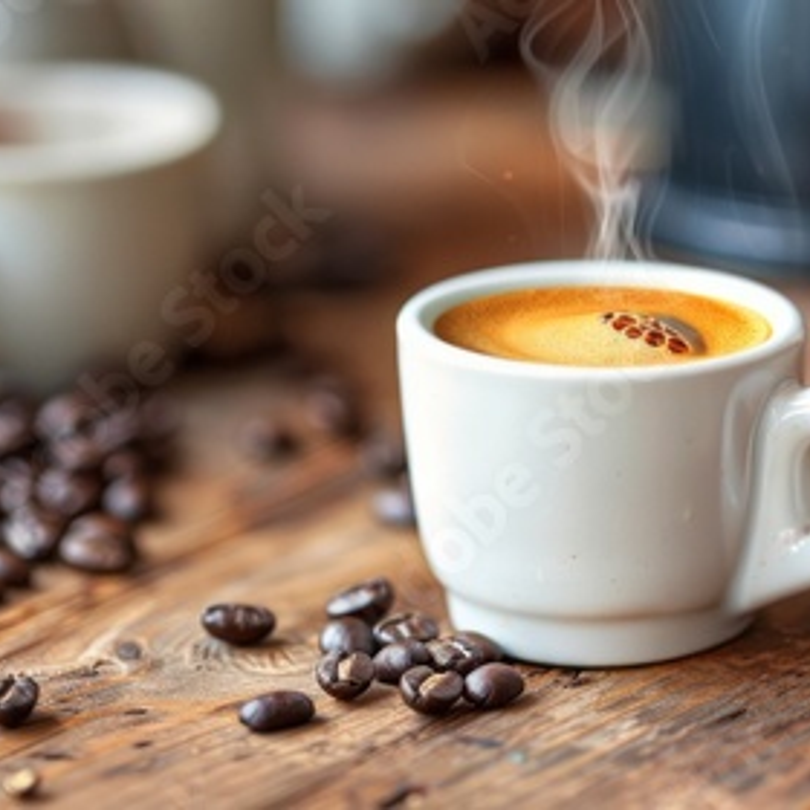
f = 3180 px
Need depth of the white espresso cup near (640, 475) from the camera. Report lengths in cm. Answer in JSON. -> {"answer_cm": 50.1}
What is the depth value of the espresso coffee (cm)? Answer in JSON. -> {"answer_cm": 51.3}
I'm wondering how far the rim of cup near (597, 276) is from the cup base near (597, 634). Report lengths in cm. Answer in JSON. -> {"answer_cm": 6.4}
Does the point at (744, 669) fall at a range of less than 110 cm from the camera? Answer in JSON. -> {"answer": true}
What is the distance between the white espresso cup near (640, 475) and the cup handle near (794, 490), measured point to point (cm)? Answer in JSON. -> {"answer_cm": 2.7}
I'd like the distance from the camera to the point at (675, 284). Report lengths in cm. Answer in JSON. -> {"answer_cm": 53.8}
